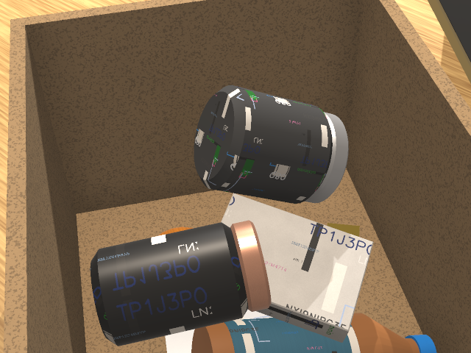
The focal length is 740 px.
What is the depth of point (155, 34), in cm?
60.5
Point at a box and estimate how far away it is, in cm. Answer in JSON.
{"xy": [306, 267], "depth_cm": 52.6}
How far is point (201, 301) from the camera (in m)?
0.452
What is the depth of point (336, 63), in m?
0.665
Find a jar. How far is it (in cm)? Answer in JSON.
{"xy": [179, 282], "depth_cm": 44.9}
